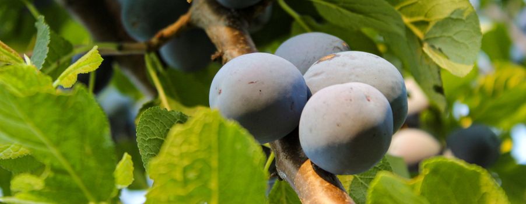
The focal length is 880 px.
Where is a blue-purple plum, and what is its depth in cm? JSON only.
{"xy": [362, 74], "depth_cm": 35.3}
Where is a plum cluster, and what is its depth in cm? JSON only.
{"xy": [330, 108], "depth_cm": 33.0}
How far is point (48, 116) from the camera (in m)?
0.309
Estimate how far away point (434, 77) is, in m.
0.440
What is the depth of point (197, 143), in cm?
30.0
